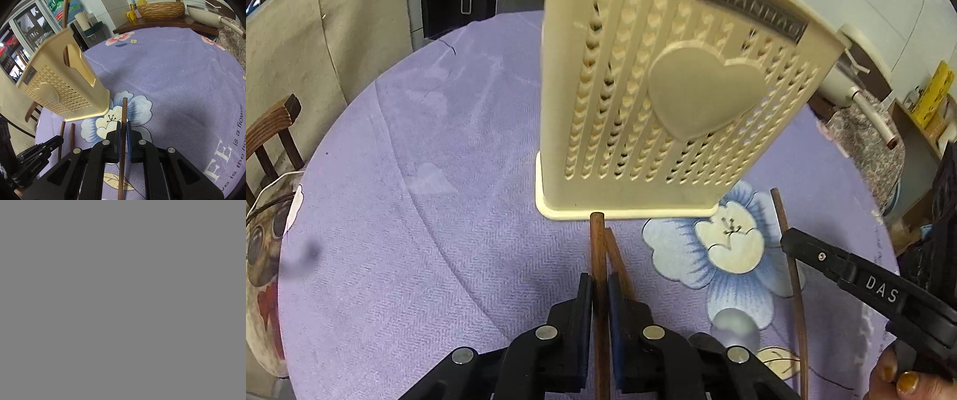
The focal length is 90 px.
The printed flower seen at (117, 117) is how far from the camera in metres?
0.164m
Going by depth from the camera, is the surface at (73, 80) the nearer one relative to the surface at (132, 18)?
yes
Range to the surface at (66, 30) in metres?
0.087m
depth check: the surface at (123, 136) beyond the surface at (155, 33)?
no
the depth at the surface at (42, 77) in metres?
0.089m
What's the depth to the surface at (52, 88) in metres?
0.108m
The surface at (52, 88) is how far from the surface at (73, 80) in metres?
0.039m
